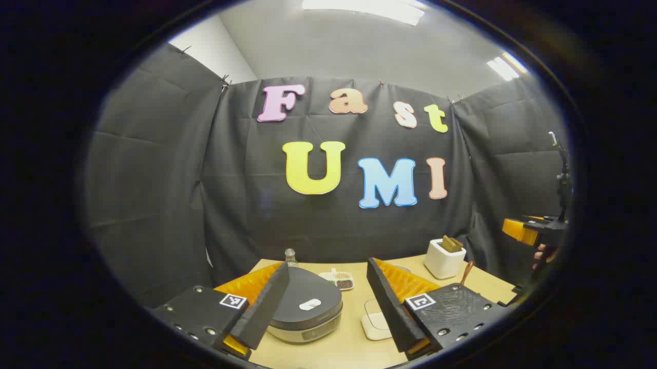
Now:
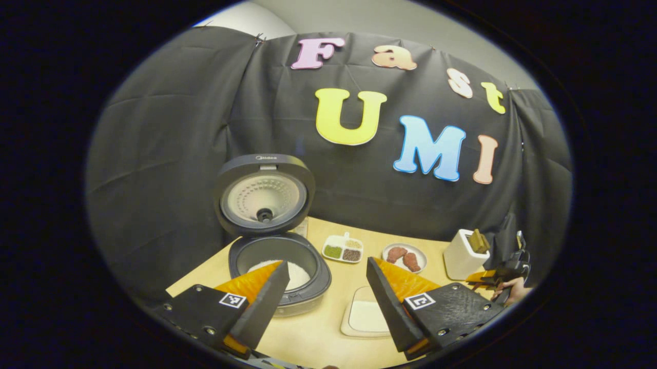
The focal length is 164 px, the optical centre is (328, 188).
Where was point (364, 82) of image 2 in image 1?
[324, 132]
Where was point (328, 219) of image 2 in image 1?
[311, 261]
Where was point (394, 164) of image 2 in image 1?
[359, 203]
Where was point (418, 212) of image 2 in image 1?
[390, 238]
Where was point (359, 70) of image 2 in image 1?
[319, 120]
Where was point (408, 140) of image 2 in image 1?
[368, 180]
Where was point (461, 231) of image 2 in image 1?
[432, 242]
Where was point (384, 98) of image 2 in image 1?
[342, 146]
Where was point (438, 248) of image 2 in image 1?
[417, 261]
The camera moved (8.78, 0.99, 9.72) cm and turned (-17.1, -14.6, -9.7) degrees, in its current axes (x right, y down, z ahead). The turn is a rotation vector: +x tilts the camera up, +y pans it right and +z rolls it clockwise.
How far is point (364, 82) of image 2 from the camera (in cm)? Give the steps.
In image 1: (324, 132)
Lens distortion: too large to triangulate
Depth by eye ≈ 65.2 cm
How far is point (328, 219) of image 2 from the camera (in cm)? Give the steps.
In image 1: (311, 261)
Lens distortion: too large to triangulate
Depth by eye ≈ 91.6 cm
